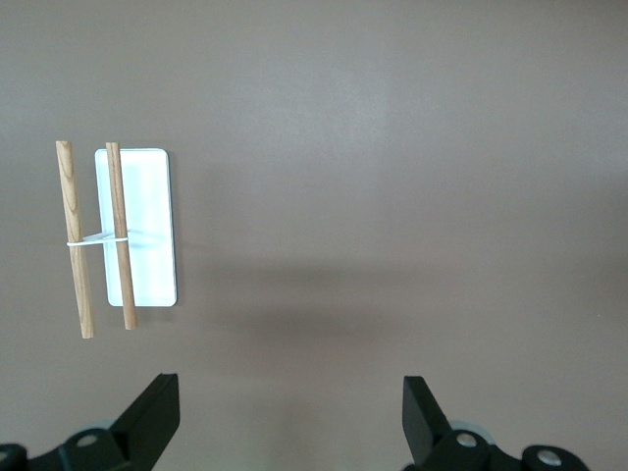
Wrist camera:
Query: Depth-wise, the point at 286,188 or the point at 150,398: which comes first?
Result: the point at 150,398
